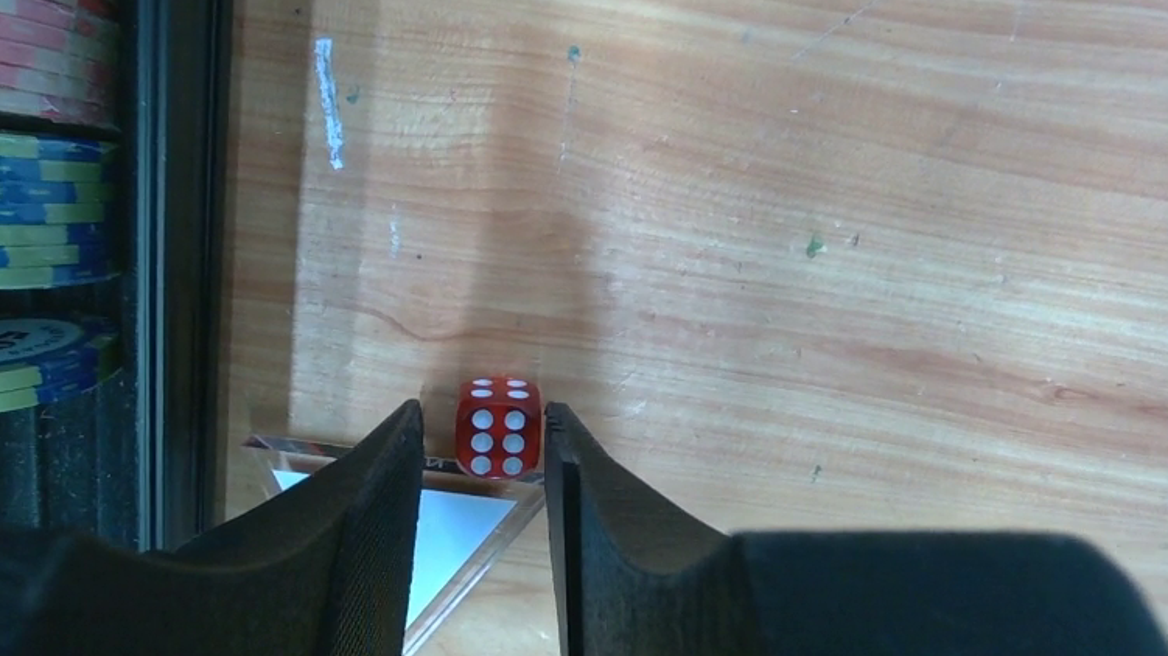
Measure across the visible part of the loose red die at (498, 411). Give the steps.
True span ~ 2.2 cm
Edge pixels: (498, 376), (498, 478)
Span in pixels = 478 - 376 = 102 px
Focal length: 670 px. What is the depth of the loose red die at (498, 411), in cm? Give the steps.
Distance = focal length * true span / span in pixels = 670 * 2.2 / 102 = 14.5 cm
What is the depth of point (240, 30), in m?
0.133
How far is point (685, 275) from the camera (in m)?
0.148
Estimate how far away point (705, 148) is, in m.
0.141
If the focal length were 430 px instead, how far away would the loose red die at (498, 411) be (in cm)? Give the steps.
Distance = focal length * true span / span in pixels = 430 * 2.2 / 102 = 9.3 cm
